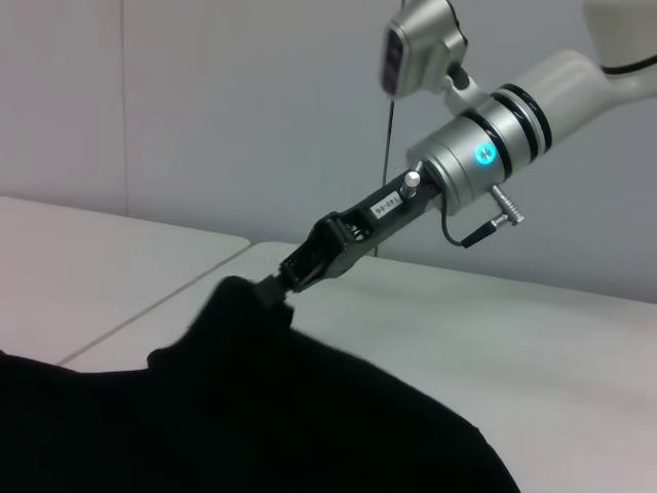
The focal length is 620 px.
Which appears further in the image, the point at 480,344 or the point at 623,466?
the point at 480,344

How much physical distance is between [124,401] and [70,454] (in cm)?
5.4

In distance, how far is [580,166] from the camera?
72.4 cm

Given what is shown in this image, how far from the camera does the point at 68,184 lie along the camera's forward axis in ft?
3.000

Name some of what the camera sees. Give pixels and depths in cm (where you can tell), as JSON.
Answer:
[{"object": "shirt", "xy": [257, 412]}, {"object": "plain wall", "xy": [205, 103], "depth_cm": 82.3}]

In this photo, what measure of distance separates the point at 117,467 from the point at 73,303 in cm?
26.9

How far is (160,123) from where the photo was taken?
2.782 feet

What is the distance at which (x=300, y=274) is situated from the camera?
44.8 cm

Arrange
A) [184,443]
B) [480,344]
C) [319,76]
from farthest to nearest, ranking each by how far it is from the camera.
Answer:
[319,76]
[480,344]
[184,443]

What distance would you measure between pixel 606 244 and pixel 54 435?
0.623m

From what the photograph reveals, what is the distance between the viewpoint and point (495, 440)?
1.422 ft

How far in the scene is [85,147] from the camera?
2.913 feet

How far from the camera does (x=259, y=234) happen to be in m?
0.861

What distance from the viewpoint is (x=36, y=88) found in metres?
0.878

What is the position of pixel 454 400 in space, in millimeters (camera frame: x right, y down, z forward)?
(101, 115, 479)

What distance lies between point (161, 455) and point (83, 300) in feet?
0.905

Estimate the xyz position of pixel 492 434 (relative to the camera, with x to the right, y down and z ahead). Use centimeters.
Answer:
(11.9, 12.9, 43.9)
